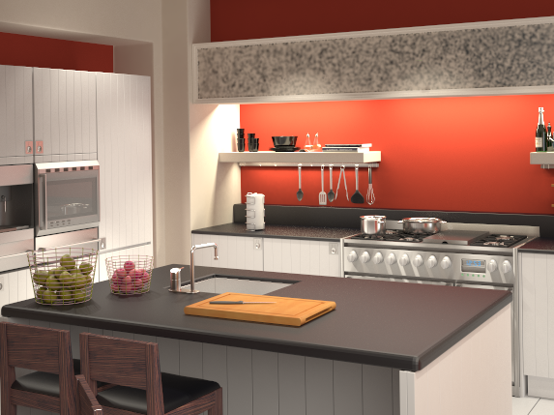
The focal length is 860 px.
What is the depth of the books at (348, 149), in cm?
711.5
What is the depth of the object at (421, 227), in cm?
668.2
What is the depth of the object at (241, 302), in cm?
383.7
